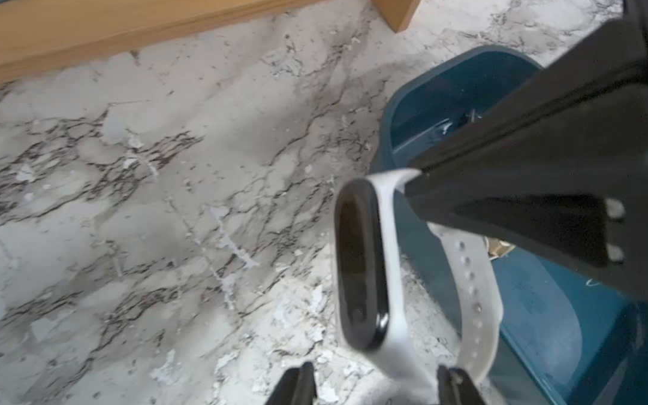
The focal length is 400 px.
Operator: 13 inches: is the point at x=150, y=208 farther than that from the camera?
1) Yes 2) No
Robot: 2
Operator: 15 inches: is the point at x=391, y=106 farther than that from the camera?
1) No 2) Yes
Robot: 1
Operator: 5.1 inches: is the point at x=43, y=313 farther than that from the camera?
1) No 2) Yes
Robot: 2
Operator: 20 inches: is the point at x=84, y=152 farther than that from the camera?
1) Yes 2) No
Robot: 2
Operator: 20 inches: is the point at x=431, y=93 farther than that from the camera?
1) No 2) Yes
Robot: 1
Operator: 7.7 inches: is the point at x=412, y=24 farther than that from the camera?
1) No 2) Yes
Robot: 2
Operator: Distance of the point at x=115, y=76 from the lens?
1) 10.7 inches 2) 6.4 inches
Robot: 1
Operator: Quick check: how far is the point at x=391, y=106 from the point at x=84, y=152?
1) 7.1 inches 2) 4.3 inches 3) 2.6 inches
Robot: 1
